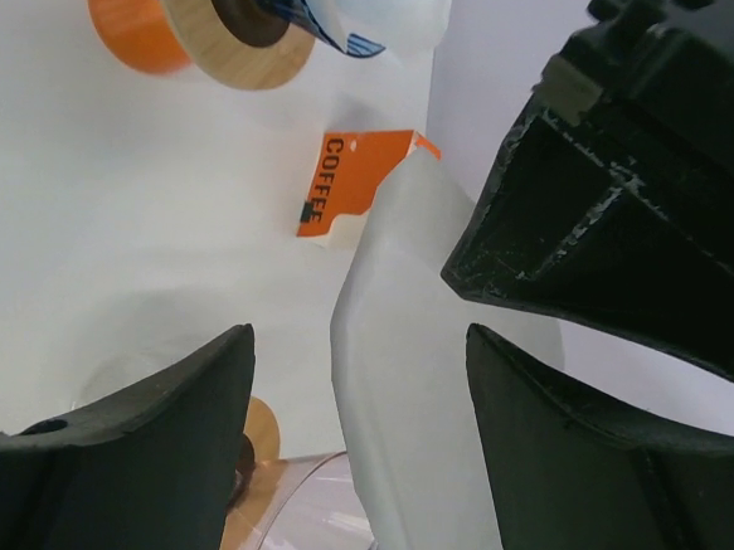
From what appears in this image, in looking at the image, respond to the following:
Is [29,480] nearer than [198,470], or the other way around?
[29,480]

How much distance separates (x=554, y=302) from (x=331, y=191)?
429mm

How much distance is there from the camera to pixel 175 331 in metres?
0.452

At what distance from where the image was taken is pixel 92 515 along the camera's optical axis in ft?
0.199

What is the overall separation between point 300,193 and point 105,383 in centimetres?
27.4

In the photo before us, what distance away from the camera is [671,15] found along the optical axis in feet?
0.225

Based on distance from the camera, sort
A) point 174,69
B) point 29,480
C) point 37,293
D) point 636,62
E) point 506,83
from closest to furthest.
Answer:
point 29,480 < point 636,62 < point 37,293 < point 174,69 < point 506,83

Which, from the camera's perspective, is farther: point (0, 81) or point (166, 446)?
point (0, 81)

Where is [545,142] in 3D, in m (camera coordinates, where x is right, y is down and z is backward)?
(0.039, -0.029, -0.107)

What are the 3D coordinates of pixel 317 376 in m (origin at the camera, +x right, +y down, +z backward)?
(-0.063, 0.130, -0.630)

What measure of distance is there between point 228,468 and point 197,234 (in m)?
0.369

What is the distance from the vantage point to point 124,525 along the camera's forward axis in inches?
2.66

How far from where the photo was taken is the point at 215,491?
10.7cm

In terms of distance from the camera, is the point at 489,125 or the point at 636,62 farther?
the point at 489,125

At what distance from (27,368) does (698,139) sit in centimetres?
42.2

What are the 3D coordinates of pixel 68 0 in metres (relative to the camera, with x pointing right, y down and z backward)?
(-0.209, -0.192, -0.338)

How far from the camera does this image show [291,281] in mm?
563

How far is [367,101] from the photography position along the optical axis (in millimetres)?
619

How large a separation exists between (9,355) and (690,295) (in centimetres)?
40.9

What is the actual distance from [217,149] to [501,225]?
385mm

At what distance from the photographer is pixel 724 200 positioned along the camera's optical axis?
0.261ft

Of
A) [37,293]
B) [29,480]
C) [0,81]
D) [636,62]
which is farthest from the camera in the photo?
[37,293]

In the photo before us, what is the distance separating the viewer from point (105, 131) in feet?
1.224
